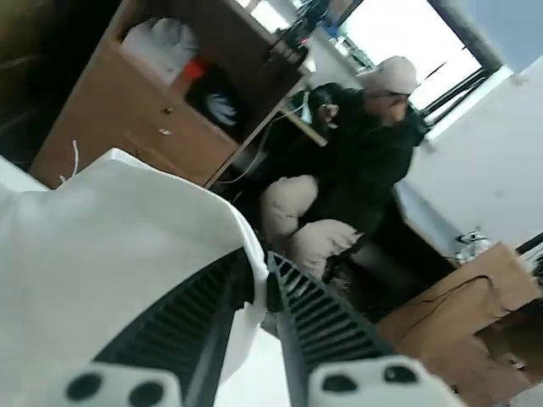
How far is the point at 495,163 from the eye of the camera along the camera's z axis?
91.54 inches

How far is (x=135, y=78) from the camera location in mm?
1350

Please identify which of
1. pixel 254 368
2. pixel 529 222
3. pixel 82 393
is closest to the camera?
pixel 82 393

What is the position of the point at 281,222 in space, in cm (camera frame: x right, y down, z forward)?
(0.8, 7.2, 145.9)

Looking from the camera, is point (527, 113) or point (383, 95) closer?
point (383, 95)

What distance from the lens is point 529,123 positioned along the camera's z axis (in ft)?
7.218

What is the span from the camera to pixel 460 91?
2.194 meters

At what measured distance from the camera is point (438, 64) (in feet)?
7.095

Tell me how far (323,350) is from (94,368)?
1.86 inches

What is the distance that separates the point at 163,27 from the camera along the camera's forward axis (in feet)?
4.846

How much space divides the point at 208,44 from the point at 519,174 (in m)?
1.977

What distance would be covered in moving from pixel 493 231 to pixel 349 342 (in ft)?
9.115

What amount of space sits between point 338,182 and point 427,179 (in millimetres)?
1143

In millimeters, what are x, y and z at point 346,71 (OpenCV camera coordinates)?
(361, -709, 2056)

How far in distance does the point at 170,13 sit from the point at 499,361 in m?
1.866

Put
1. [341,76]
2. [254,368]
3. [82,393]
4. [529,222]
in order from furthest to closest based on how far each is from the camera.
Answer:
[529,222], [341,76], [254,368], [82,393]

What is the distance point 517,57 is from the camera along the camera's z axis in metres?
2.043

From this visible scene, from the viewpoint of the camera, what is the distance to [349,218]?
147.8 cm

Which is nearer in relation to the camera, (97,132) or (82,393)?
(82,393)

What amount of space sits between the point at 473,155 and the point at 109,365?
8.406 ft

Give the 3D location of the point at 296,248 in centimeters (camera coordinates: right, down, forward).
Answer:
(6.5, 16.6, 143.4)

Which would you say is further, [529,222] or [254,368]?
[529,222]

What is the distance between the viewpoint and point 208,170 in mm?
1494
